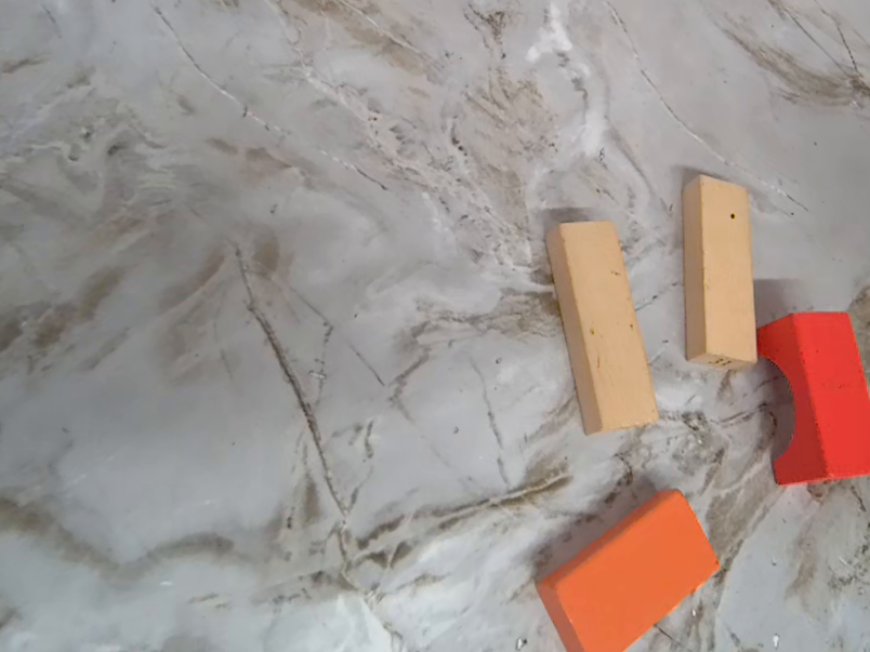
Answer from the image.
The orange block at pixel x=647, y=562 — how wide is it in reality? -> 0.032 meters
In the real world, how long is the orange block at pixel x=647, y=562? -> 0.062 meters
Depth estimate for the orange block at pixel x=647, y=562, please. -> 0.253 meters
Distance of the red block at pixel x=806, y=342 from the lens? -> 0.289 meters
